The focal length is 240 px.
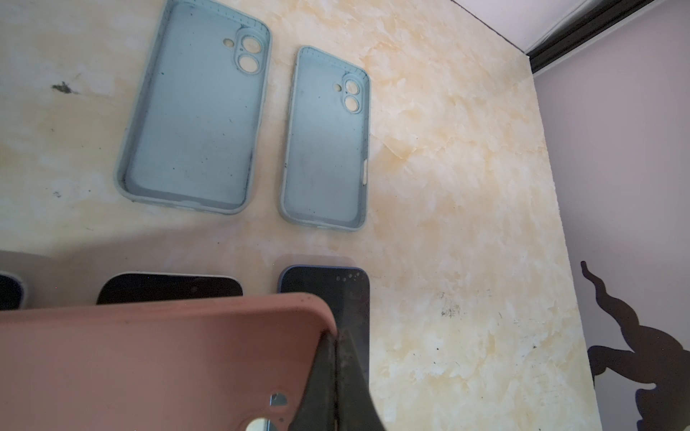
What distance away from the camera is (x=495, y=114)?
353 millimetres

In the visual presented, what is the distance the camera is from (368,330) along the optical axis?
0.596 feet

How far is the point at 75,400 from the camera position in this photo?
0.310 feet

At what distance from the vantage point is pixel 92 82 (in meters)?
0.147

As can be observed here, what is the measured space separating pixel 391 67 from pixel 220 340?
286mm

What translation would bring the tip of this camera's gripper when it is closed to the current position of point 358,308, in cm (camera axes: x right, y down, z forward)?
(1.9, 2.3, 8.7)

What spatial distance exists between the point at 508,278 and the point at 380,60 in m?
0.280

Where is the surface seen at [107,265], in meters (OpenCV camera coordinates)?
(-0.125, 0.032, 0.133)

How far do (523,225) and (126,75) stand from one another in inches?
17.12

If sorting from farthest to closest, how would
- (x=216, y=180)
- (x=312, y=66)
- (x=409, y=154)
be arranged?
(x=409, y=154) > (x=312, y=66) > (x=216, y=180)

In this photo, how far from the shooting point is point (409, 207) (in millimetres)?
240

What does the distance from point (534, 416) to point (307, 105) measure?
1.241 ft

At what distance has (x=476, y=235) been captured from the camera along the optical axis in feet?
0.909

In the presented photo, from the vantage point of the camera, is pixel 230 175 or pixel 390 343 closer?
pixel 230 175

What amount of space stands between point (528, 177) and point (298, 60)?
1.184ft

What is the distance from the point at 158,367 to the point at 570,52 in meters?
0.706

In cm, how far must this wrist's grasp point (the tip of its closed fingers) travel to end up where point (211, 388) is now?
5.2

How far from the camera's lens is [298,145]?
7.78 inches

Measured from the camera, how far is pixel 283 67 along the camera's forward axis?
0.687ft

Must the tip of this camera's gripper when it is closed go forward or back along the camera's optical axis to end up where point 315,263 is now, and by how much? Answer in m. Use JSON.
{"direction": "forward", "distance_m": 0.091}

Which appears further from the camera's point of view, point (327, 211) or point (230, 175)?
point (327, 211)

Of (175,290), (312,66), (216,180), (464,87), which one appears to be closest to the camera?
(175,290)

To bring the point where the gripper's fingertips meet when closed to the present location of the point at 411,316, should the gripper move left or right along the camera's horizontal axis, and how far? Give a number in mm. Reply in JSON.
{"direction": "right", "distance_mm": 69}

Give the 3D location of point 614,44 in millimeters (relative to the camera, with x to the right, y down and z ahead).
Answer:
(470, -251, 405)

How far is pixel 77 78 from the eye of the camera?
5.68 inches

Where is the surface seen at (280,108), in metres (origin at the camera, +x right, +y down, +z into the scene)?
(-0.045, -0.074, 0.199)

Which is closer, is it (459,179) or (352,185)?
(352,185)
